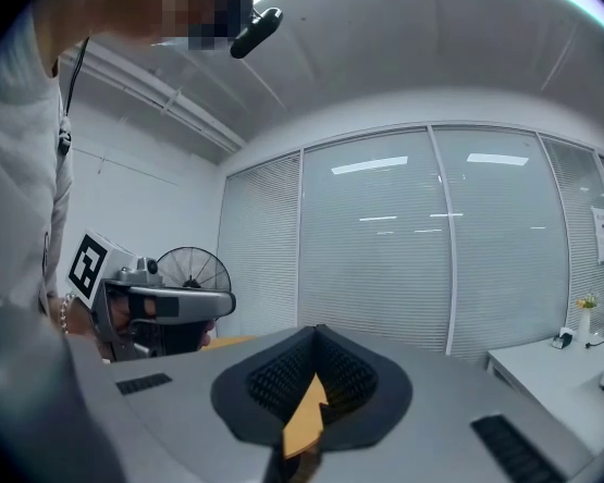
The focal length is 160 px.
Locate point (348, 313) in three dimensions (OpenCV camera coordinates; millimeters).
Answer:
(322, 505, 1065)

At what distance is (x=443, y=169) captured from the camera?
87.3cm

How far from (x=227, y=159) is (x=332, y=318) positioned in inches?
87.70

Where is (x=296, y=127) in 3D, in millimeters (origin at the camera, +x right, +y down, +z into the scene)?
(-70, -1183, 1540)

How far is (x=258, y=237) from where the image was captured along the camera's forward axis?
1539mm

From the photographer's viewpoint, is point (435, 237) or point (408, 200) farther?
point (408, 200)

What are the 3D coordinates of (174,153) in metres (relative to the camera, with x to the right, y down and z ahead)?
(-1.492, -1.022, 1.565)

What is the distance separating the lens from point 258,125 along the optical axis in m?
1.841

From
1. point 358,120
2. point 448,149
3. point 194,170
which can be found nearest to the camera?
point 448,149

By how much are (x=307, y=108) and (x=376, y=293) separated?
191.7cm

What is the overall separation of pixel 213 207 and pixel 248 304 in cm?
127.7

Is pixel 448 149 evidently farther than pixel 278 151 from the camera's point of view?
No

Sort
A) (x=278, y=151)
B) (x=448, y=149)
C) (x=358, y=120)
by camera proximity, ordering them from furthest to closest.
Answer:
(x=278, y=151), (x=358, y=120), (x=448, y=149)

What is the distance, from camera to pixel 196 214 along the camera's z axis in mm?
1779

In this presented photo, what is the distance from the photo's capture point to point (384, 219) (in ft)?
3.424

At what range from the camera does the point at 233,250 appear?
5.533 feet

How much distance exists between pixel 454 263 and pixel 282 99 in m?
2.340

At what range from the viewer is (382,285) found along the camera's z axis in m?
0.991

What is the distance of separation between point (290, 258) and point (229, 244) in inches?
31.61

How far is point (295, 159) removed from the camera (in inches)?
57.95

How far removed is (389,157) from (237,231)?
155.1 cm

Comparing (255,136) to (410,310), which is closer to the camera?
(410,310)

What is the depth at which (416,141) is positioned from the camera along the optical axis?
98.7cm
